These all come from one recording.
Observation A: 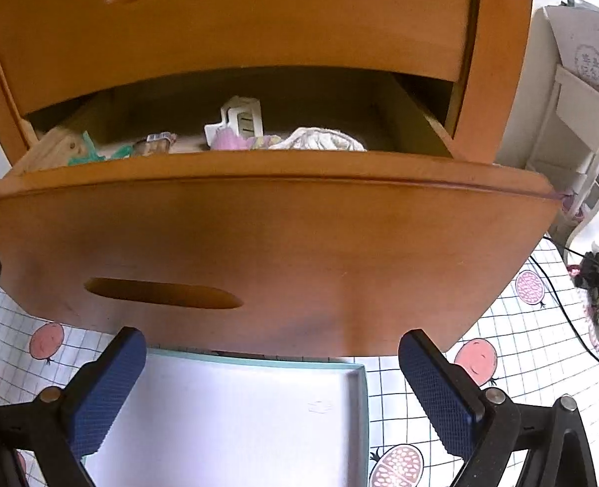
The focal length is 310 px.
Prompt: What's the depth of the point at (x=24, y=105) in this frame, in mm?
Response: 169

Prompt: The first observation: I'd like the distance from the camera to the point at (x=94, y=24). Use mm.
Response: 135

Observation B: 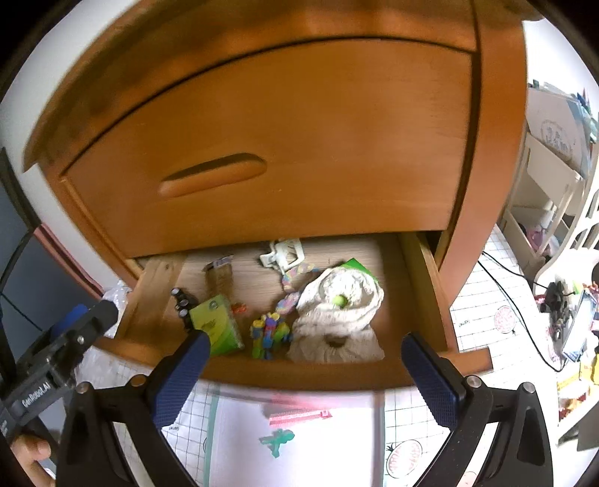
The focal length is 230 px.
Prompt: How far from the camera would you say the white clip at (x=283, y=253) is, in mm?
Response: 289

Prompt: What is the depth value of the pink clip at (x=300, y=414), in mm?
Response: 305

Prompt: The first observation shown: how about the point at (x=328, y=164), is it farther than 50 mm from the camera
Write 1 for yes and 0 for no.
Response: 1

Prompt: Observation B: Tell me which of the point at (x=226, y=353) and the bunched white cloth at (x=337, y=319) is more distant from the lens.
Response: point at (x=226, y=353)

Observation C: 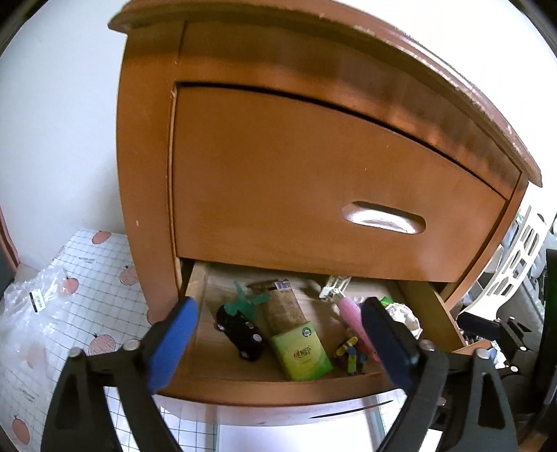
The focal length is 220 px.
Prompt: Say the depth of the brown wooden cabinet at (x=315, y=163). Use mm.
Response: 155

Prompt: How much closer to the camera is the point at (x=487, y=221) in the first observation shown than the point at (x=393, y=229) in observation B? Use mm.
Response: 72

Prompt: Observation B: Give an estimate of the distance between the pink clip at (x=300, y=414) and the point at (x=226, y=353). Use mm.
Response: 179

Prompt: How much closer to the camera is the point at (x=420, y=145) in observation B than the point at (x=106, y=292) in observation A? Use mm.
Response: 41

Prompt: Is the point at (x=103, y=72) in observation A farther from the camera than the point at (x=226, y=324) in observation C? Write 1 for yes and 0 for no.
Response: 0

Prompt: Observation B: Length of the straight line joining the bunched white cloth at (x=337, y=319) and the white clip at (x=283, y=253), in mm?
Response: 124

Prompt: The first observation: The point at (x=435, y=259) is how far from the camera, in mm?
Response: 126

